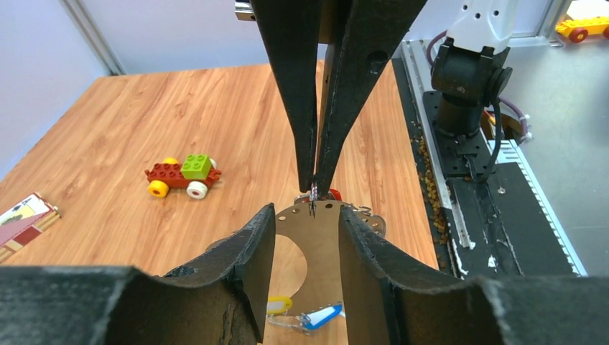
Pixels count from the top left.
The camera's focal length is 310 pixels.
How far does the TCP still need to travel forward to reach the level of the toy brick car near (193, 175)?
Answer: Approximately 7.8 inches.
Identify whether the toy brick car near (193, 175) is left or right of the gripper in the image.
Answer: Left.
